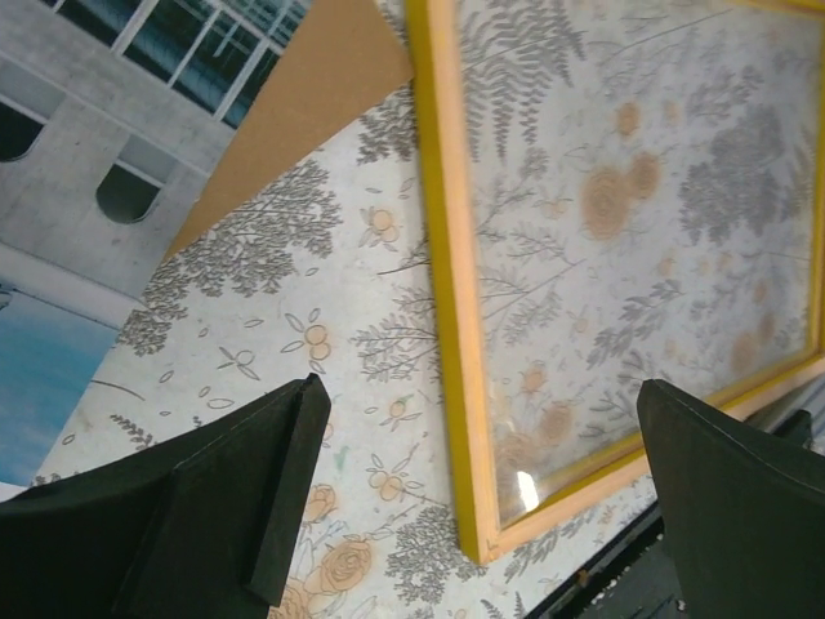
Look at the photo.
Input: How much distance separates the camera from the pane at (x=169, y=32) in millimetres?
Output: ~195 mm
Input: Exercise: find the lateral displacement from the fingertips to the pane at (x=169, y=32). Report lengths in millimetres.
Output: 112 mm left
